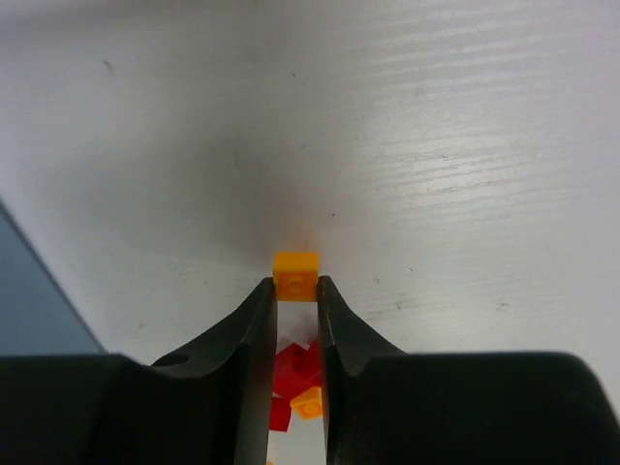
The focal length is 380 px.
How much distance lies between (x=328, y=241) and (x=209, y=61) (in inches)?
2.93

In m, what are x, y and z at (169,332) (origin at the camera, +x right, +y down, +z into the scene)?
(-0.068, 0.046, 0.182)

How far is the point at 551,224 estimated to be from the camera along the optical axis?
5.55 inches

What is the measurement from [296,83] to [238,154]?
0.031 metres

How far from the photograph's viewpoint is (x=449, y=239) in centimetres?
14.6

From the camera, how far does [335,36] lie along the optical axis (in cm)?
10.7

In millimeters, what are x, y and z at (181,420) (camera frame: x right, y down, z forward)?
(-16, 23, 47)

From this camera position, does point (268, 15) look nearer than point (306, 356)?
Yes

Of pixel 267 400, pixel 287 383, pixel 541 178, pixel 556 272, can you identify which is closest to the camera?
pixel 267 400

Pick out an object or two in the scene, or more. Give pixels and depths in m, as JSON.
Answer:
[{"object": "small orange lego", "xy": [295, 270], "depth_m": 0.136}]

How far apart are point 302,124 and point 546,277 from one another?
11.7 centimetres

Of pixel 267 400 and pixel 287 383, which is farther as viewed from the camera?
pixel 287 383

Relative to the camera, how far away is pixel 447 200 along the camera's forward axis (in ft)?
0.447

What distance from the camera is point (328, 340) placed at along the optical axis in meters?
0.087

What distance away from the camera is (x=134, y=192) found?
0.138 m

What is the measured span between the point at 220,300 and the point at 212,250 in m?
0.028

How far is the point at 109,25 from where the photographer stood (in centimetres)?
10.7

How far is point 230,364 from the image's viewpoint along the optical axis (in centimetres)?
6.9
